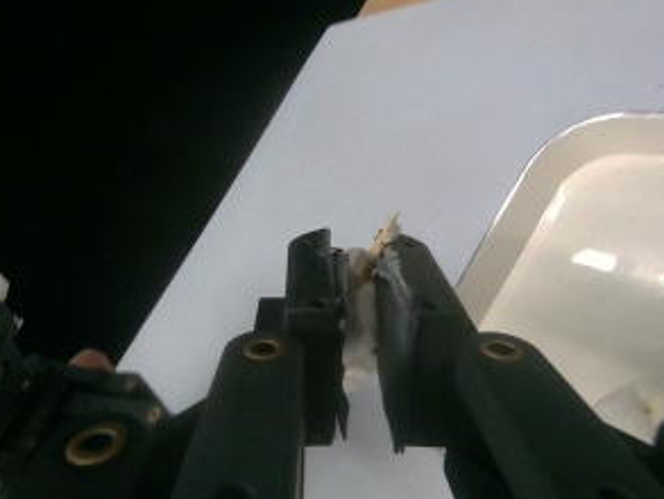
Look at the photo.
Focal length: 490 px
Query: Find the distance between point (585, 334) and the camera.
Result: 0.187 m.
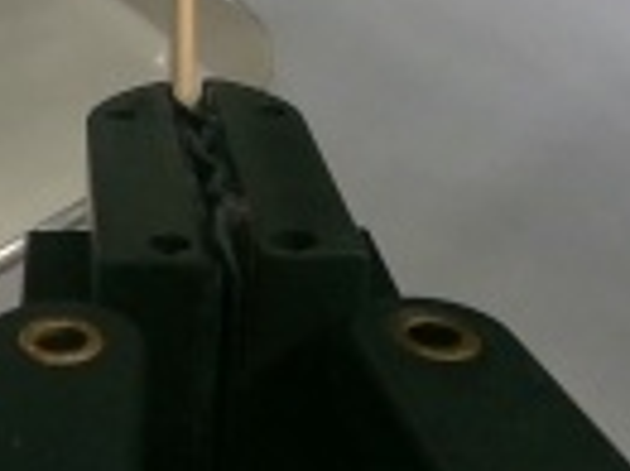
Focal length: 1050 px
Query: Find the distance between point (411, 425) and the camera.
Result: 0.068 m.
